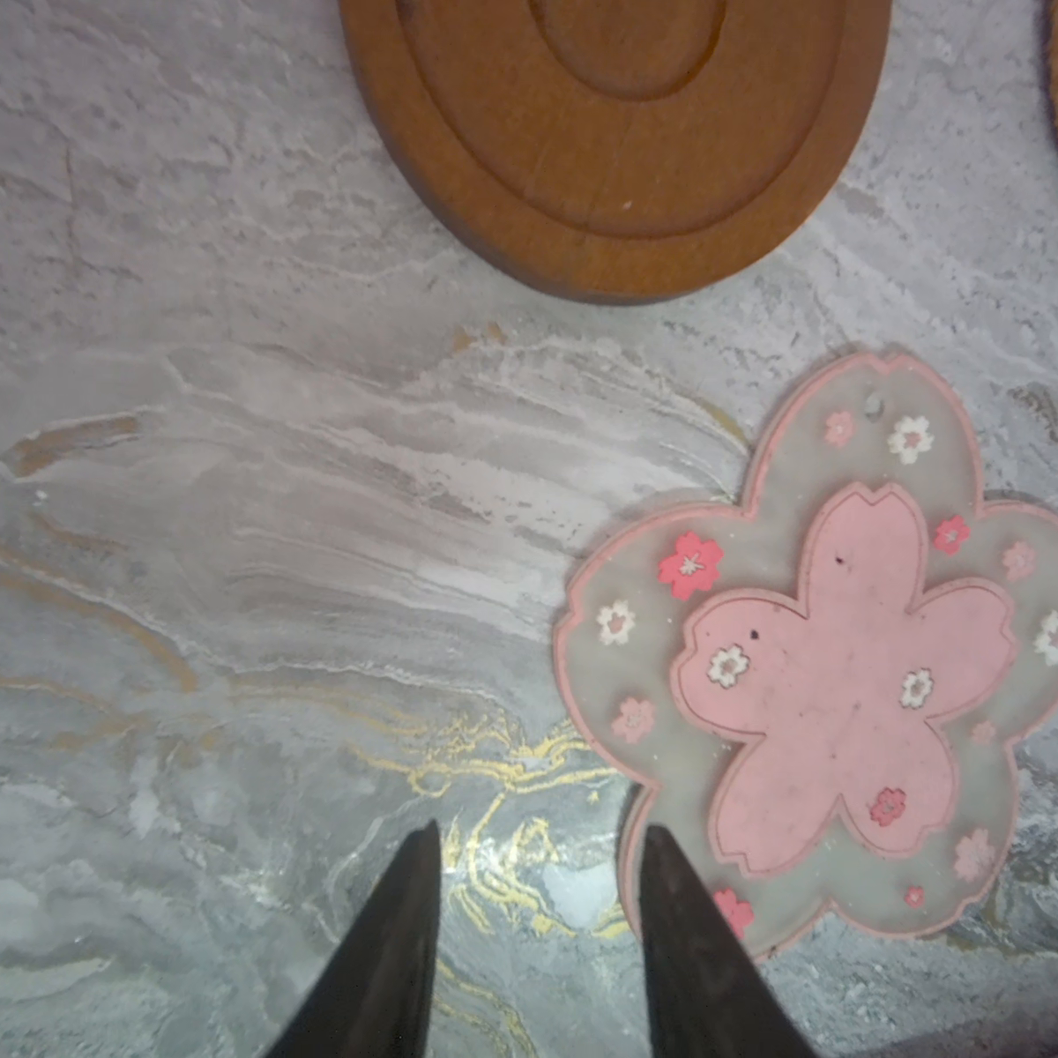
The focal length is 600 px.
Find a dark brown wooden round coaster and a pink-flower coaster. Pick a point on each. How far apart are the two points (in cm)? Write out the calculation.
Dark brown wooden round coaster: pixel (621, 141), depth ≈ 11.5 cm
Pink-flower coaster: pixel (856, 622), depth ≈ 15.3 cm
Difference across the image ≈ 11.4 cm
Depth difference = 15.3 − 11.5 = 3.8 cm
Distance = √(difference across the image² + depth difference²) = √(11.4² + 3.8²) = 12.0 cm
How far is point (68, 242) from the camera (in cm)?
10.7
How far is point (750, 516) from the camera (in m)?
0.141
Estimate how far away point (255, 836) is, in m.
0.130
